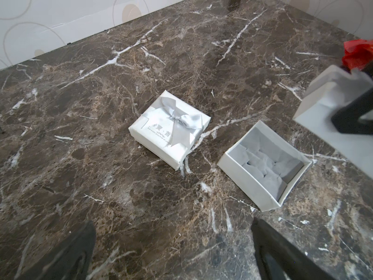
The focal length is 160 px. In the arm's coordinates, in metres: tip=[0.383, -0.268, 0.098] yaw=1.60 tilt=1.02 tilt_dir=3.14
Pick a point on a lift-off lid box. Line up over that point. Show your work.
Lift-off lid box: pixel (263, 167)
Where the gripper would land: (170, 233)
Gap right in the picture ≈ 0.107 m
Gap up in the picture ≈ 0.060 m
Picture right, in the arm's axes = (cos(yaw), sin(yaw)) = (cos(1.60), sin(1.60)) = (-0.029, 1.000)
Picture up, in the arm's axes = (-sin(yaw), cos(yaw)) = (-1.000, -0.029)
Move = gap right × picture right + gap up × picture up = 0.107 × (-0.029, 1.000) + 0.060 × (-1.000, -0.029) = (-0.063, 0.105) m
New position = tip + move = (0.383, -0.268) + (-0.063, 0.105) = (0.320, -0.163) m
Distance to move = √((-0.063)² + 0.105²) = 0.122 m
Lined up to begin with (within 0.02 m)? 0.122 ≥ 0.02, so no
